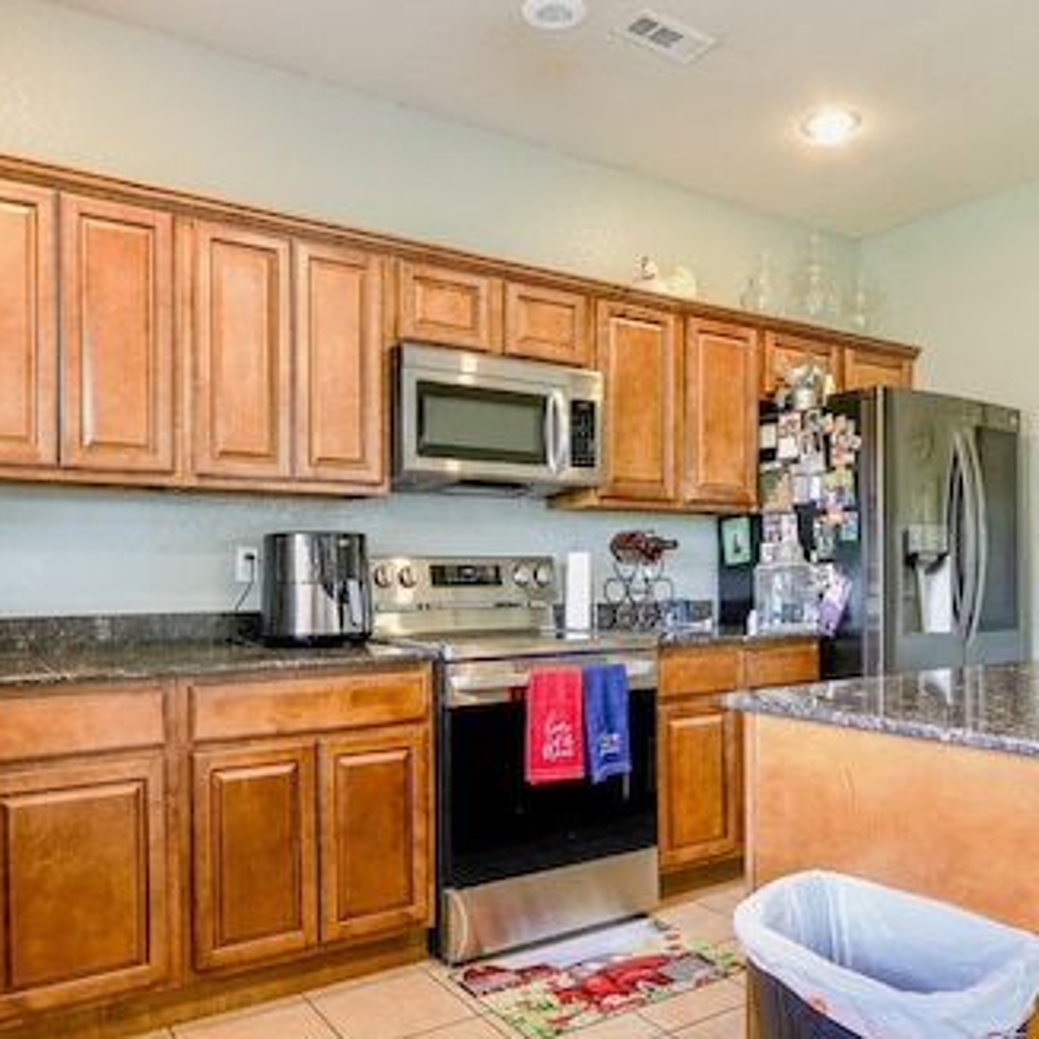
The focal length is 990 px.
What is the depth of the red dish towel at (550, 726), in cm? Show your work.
Edges: (554, 666), (555, 784)
Real size ≈ 35.8 cm
Apparent size = sqrt((555 - 554)^2 + (784 - 666)^2) = 118 px
Distance = focal length * real size / apparent size = 990 * 35.8 / 118 = 300.4 cm
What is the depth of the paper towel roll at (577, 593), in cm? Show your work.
Edges: (576, 551), (577, 635)
Real size ≈ 31.2 cm
Apparent size = sqrt((577 - 576)^2 + (635 - 551)^2) = 84 px
Distance = focal length * real size / apparent size = 990 * 31.2 / 84 = 367.7 cm
